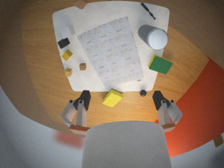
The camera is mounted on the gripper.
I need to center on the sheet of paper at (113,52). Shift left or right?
To line up with the sheet of paper, the gripper must shift left.

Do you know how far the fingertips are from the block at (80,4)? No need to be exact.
The Euclidean distance from the gripper fingertips to the block at (80,4) is 31 cm.

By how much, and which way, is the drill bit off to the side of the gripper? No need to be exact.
The side-to-side move that centers the gripper on the drill bit is 10 cm to the right.

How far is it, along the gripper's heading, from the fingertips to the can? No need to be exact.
The gripper's remaining advance to be level with the can is 14 cm.

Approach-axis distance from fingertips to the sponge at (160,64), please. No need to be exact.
The forward offset of the sponge at (160,64) from the gripper's fingertips along the tool axis is 24 cm.

